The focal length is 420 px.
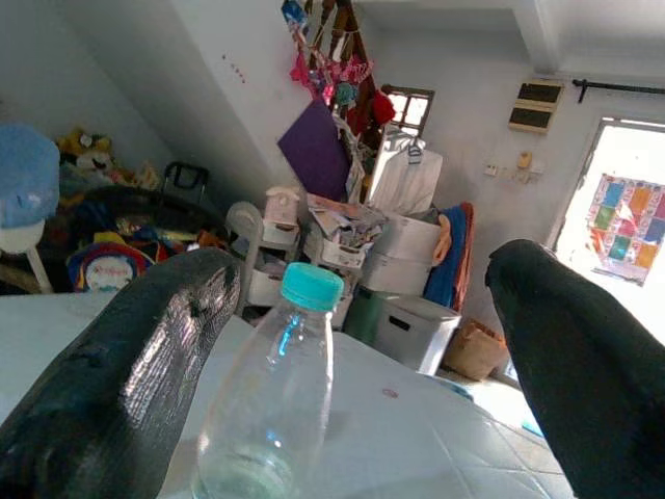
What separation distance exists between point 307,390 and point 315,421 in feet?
0.062

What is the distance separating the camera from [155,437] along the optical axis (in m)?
0.062

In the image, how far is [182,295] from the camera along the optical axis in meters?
0.072

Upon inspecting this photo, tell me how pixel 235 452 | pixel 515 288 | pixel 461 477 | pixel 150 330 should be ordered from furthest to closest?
pixel 461 477, pixel 235 452, pixel 515 288, pixel 150 330

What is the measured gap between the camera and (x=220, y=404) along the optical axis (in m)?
0.210

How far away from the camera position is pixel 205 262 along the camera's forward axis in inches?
3.25

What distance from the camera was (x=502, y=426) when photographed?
632mm

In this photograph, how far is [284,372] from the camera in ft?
0.642

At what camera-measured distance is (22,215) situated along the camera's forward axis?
1231 millimetres

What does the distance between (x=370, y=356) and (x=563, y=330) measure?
705 millimetres

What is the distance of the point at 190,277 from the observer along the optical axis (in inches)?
3.02

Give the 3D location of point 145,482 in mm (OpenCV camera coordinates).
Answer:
(-28, 36, 63)

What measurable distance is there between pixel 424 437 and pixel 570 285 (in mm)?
517

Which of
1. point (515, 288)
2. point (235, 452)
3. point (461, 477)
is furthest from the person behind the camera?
point (461, 477)

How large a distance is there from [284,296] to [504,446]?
1.684 feet

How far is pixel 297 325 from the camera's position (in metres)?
0.198

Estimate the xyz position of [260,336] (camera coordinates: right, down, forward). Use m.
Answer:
(-0.034, 0.045, 0.207)

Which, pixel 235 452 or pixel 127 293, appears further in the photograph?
pixel 235 452

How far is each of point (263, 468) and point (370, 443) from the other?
311mm

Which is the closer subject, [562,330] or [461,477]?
[562,330]

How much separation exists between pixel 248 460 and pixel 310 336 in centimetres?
6.5

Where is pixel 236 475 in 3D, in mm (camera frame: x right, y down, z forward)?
(-44, 109, 198)
